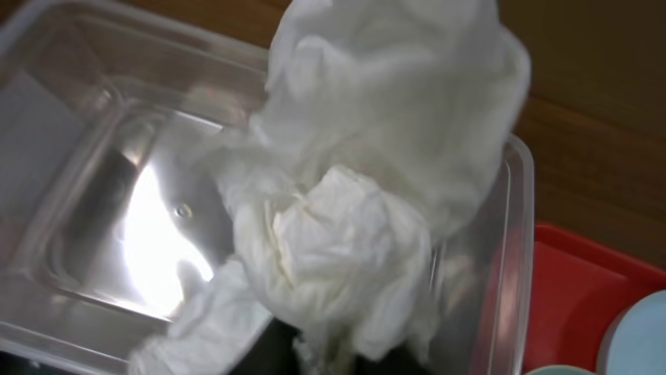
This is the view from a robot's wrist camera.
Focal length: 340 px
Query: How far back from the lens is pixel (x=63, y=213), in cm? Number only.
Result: 25.4
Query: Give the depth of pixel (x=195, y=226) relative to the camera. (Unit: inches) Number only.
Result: 10.5
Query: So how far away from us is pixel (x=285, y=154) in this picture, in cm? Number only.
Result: 10.4
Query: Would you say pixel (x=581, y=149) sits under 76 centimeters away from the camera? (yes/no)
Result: Yes
